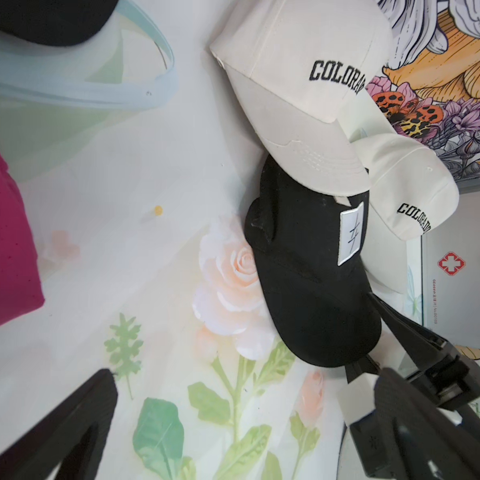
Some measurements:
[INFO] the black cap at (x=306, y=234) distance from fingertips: 14.7 centimetres.
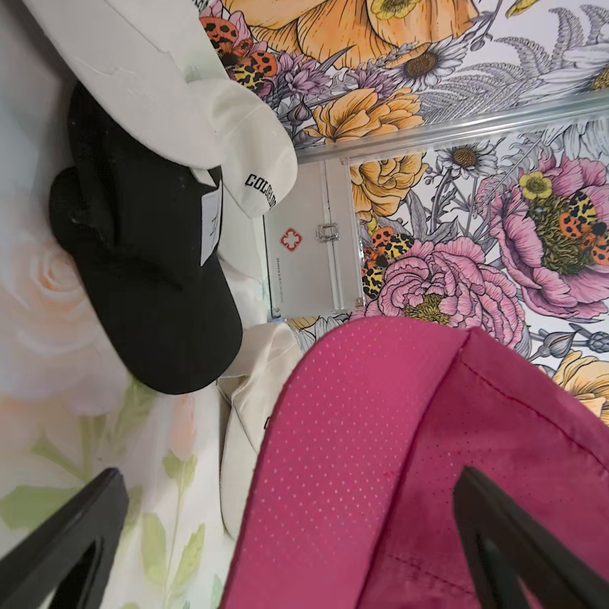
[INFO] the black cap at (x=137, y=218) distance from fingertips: 14.8 centimetres.
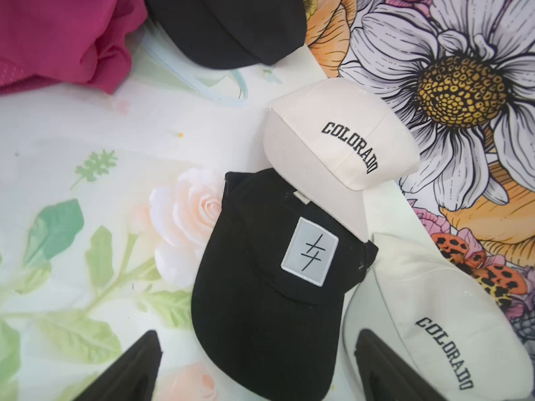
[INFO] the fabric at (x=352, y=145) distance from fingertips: 23.9 centimetres.
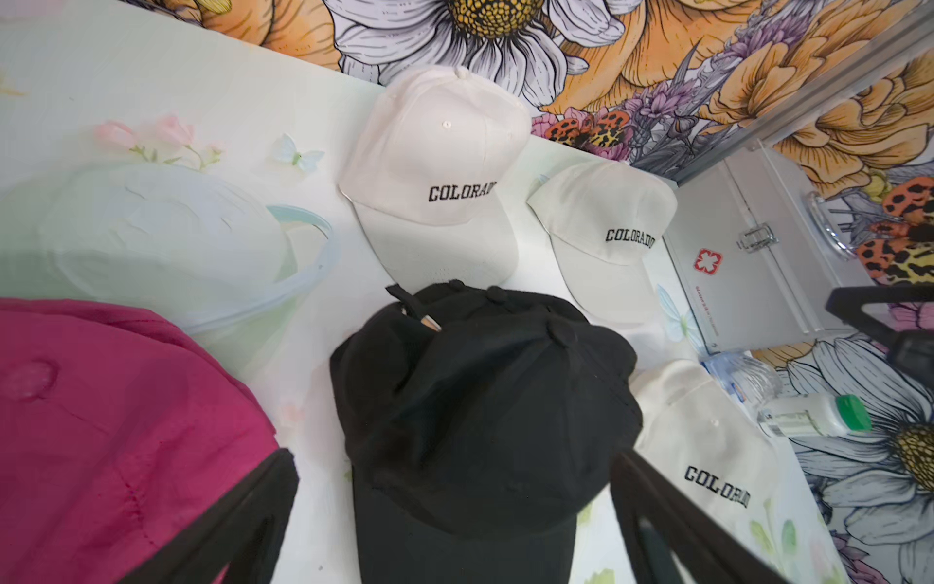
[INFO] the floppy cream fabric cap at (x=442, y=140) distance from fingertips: 25.8 centimetres.
